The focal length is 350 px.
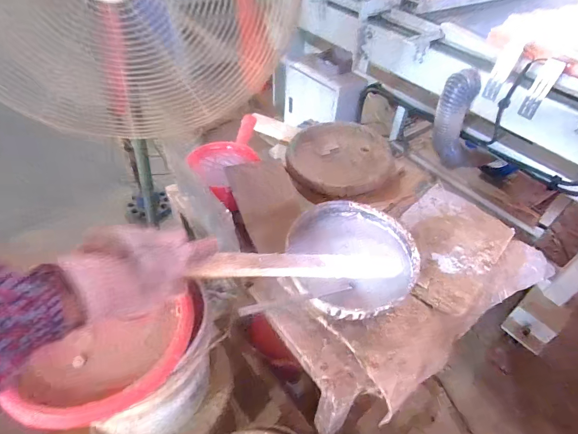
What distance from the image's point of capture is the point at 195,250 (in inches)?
15.59

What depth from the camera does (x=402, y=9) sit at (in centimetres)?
139.0

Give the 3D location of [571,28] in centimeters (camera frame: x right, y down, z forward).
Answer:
(107.0, -71.2, 122.9)

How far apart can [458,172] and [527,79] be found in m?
0.702

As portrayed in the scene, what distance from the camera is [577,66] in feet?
3.331

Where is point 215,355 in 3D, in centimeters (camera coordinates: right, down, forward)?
(-18.7, 35.9, 92.1)

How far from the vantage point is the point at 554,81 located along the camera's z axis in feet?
3.177

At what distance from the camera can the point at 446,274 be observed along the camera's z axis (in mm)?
746

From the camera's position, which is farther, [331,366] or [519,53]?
[519,53]

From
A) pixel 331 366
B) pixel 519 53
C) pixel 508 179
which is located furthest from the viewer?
pixel 508 179

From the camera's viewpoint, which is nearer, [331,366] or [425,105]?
[331,366]

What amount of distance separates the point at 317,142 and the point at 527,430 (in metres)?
1.233

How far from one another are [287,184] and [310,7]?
1066 millimetres

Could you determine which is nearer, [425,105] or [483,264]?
[483,264]

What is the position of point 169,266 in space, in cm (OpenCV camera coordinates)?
(-11.7, 4.9, 35.7)

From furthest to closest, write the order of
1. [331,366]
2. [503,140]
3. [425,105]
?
[425,105] → [503,140] → [331,366]

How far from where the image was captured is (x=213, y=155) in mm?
901

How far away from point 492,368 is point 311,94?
1394 millimetres

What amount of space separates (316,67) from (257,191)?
1047 millimetres

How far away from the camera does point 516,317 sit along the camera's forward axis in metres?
1.311

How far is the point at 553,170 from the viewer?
113.2 centimetres

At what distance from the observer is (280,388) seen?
3.610 feet

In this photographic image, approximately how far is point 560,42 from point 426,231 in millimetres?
1034
